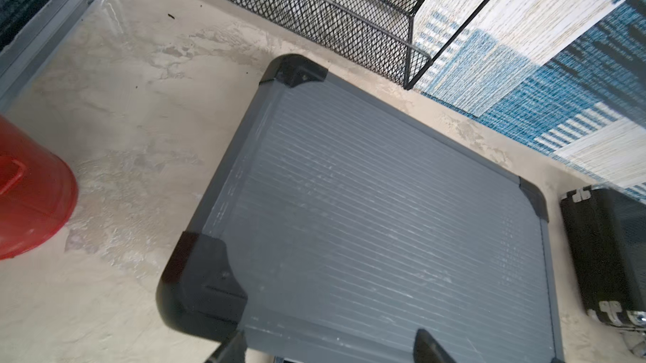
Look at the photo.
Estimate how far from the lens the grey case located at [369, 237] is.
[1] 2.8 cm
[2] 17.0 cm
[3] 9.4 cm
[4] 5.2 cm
[2] 17.0 cm
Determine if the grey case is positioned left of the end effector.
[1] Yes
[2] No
[2] No
